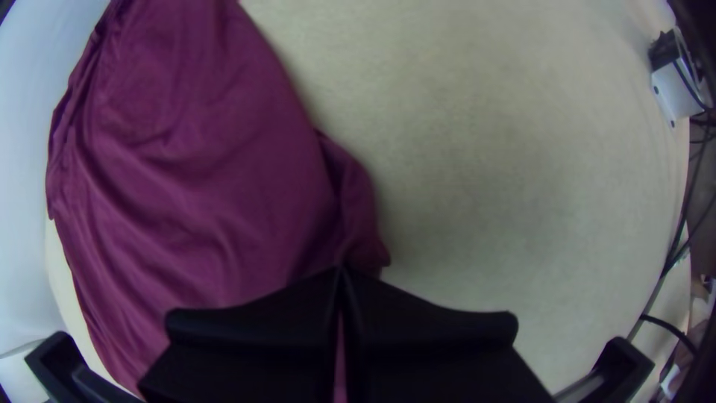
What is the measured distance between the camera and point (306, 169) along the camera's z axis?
12.5 centimetres

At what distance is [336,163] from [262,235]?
55mm

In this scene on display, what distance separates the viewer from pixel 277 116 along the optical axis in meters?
0.128

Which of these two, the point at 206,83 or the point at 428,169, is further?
the point at 206,83

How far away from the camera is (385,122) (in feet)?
0.394

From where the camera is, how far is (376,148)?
0.399 ft

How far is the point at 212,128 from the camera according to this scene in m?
0.137

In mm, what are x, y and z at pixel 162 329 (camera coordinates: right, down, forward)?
(-148, 103, 159)

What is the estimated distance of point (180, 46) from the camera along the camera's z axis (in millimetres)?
145

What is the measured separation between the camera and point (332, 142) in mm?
124

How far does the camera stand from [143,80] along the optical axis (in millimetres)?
157

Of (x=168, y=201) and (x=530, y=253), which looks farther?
(x=168, y=201)

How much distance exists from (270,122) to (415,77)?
0.079 m

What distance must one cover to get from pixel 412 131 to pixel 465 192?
3.9 cm

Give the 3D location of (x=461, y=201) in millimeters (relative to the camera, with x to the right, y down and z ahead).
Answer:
(58, -3, 114)

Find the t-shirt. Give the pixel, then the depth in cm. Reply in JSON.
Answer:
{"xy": [209, 172], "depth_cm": 14.0}

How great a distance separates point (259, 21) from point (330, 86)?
78mm
